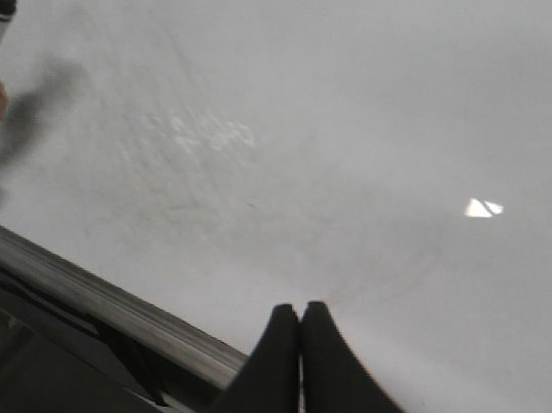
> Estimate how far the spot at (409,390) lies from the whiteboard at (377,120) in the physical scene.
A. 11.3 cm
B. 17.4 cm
A
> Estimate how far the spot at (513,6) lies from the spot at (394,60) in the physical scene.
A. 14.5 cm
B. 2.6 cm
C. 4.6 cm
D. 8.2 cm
C
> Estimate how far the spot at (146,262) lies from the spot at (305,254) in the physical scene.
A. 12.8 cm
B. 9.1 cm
B
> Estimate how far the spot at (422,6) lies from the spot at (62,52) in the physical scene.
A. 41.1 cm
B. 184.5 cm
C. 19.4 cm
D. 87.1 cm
C
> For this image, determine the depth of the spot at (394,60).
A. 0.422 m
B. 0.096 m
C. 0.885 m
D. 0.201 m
D
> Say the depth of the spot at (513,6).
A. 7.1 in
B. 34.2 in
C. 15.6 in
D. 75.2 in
A
